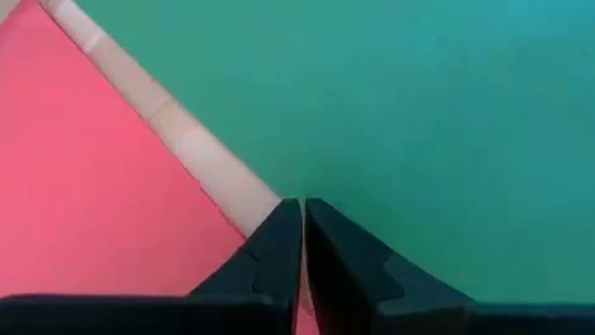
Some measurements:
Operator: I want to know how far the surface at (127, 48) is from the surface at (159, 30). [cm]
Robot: The distance is about 1.2 cm.
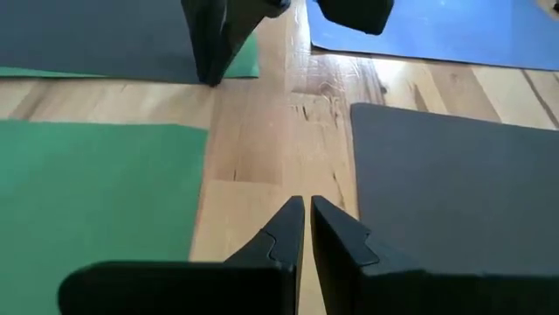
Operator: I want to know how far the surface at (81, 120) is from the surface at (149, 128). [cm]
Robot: The distance is about 4.5 cm.
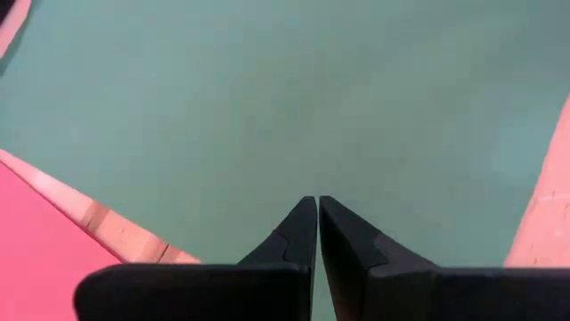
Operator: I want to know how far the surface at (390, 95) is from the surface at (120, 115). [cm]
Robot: The distance is about 14.9 cm.
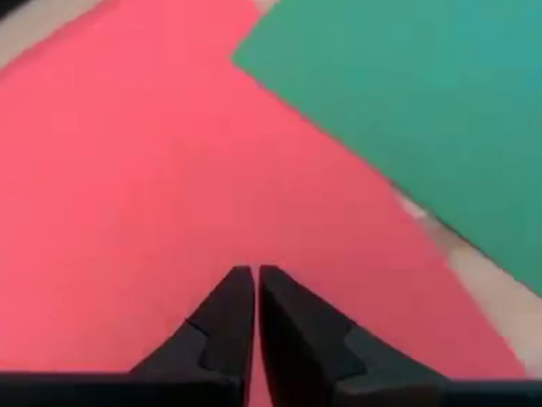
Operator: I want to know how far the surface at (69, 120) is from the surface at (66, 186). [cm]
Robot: The distance is about 2.3 cm.
